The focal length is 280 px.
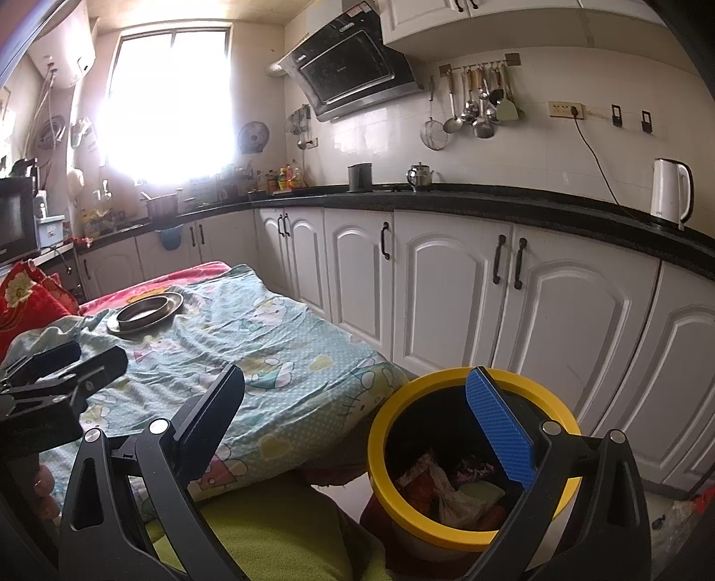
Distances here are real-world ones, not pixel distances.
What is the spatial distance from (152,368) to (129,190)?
2.054 metres

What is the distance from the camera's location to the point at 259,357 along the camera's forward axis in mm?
354

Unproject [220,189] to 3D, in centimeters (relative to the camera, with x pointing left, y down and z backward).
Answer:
(109.9, -84.8, -192.9)

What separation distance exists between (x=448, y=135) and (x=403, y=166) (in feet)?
1.115

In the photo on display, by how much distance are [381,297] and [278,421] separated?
0.795 m

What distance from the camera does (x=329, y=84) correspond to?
138.8 centimetres

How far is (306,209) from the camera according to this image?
1239 millimetres

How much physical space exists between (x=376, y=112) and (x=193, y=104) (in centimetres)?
157.2

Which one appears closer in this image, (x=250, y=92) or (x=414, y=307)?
(x=414, y=307)

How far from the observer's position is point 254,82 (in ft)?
6.009

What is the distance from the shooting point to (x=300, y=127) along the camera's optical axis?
1.984 m

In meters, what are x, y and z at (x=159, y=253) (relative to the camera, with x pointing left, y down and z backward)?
(1.199, -0.244, -1.358)

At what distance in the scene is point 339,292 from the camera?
4.008 feet

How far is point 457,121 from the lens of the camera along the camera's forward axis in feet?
3.436

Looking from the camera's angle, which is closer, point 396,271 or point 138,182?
point 396,271

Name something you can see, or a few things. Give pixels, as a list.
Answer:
- white kettle (670, 192)
- yellow-rimmed black trash bin (474, 528)

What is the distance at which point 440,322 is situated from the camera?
830 millimetres
